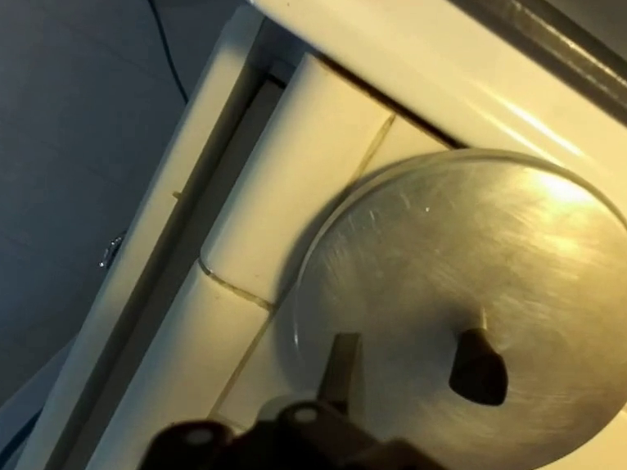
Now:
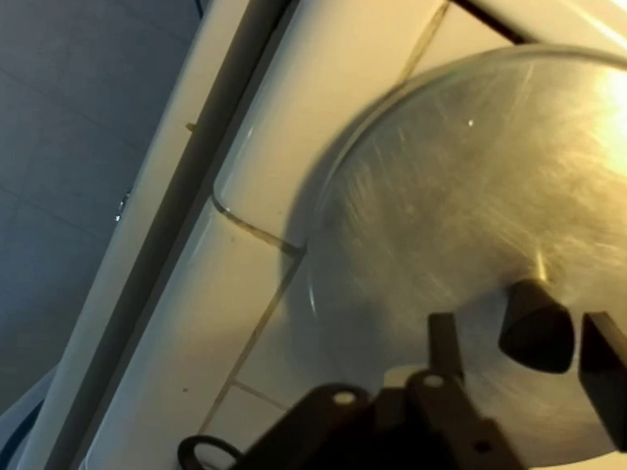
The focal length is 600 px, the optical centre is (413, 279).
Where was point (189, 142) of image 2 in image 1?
[175, 207]
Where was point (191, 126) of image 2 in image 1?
[177, 194]
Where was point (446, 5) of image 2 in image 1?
[393, 117]
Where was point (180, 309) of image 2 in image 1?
[169, 354]
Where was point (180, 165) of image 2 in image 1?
[167, 226]
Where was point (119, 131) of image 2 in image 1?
[83, 155]
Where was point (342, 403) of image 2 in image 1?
on the gripper
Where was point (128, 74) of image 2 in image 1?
[92, 100]
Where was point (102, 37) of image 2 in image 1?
[67, 64]
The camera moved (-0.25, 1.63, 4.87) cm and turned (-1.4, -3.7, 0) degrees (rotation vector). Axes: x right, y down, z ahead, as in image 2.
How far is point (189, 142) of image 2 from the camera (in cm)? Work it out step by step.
Match in image 1: (175, 207)
Lens distortion: small
With the camera's turn undone = (175, 207) rotated by (1.4, 3.7, 0) degrees = (218, 194)
Disparity in y = 194 − 142 = 52 px
Pixels from centre = 194 − 279 = -85 px
Depth = (focal length × move down − pixels from centre × move ahead) ÷ disparity = (600 × 1.63 − (-85) × 4.87) ÷ 52 = (978 − (-413.95)) ÷ 52 = 1391.95 ÷ 52 = 26.8 cm
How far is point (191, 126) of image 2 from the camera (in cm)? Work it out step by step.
Match in image 1: (177, 194)
Lens distortion: small
With the camera's turn undone = (177, 194) rotated by (1.4, 3.7, 0) degrees = (220, 181)
Disparity in y = 181 − 126 = 55 px
Pixels from centre = 181 − 279 = -98 px
Depth = (focal length × move down − pixels from centre × move ahead) ÷ disparity = (600 × 1.63 − (-98) × 4.87) ÷ 55 = (978 − (-477.26)) ÷ 55 = 1455.26 ÷ 55 = 26.5 cm
